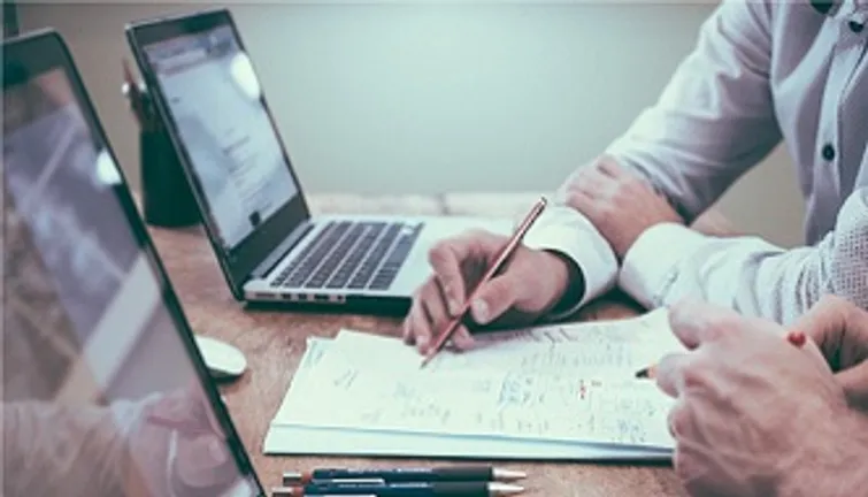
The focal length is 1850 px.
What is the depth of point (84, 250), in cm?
90.3
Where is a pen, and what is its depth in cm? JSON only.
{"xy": [405, 474], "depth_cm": 105.1}
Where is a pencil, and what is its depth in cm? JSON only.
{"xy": [790, 338], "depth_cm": 106.2}
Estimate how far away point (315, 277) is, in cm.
140.5
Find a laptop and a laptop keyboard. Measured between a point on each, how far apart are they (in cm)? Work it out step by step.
Laptop: pixel (268, 182), depth ≈ 154.8 cm
Laptop keyboard: pixel (351, 257), depth ≈ 147.2 cm
Gap in the image plane ≈ 9.6 cm
Depth gap = 154.8 - 147.2 = 7.6 cm
Total distance = sqrt(gap in the image plane^2 + depth gap^2) = sqrt(9.6^2 + 7.6^2) = 12.2 cm
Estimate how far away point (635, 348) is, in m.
1.251
